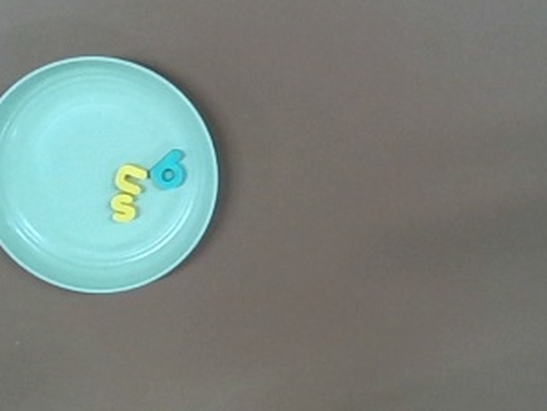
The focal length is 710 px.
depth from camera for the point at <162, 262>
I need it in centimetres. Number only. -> 60.0
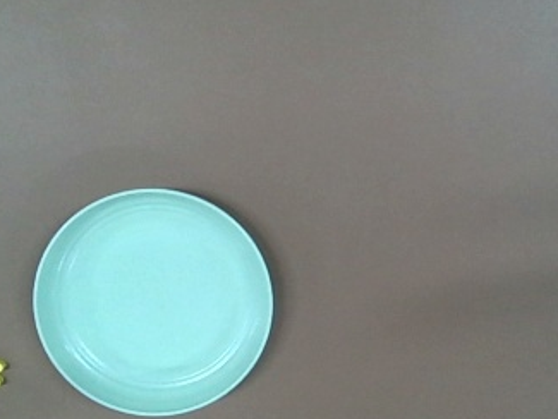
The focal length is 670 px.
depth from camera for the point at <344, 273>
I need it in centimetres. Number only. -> 58.6
